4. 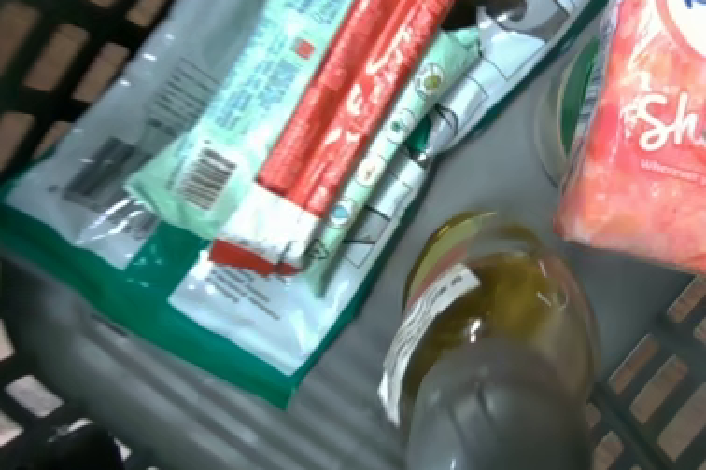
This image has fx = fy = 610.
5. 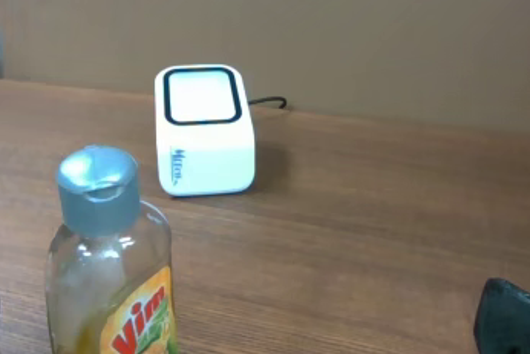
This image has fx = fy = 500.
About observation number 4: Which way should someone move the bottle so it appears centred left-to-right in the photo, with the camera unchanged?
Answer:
left
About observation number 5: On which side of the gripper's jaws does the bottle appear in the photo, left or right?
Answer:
left
